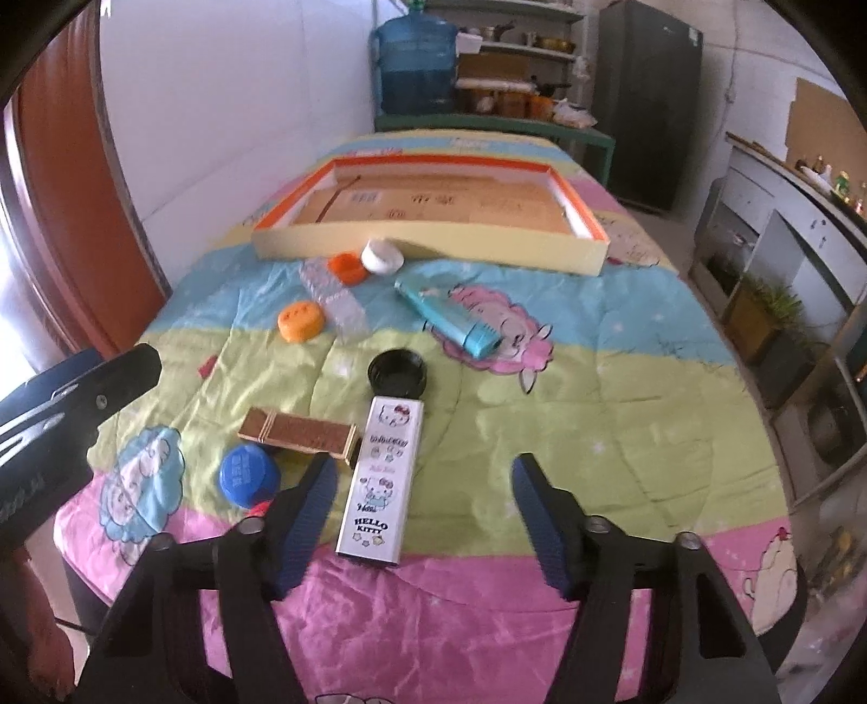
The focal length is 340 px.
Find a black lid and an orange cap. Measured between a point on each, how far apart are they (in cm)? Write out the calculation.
Black lid: at (396, 373), depth ≈ 17.4 cm
Orange cap: at (347, 267), depth ≈ 23.5 cm
Difference across the image ≈ 8.9 cm
Depth difference = 23.5 - 17.4 = 6.1 cm
Total distance = sqrt(difference across the image^2 + depth difference^2) = sqrt(8.9^2 + 6.1^2) = 10.8 cm
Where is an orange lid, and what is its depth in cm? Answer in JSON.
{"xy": [301, 321], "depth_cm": 19.9}
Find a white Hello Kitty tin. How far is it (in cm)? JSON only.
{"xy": [379, 481], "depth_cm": 13.4}
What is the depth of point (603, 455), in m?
0.149
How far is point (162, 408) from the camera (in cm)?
16.7
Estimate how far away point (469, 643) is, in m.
0.097
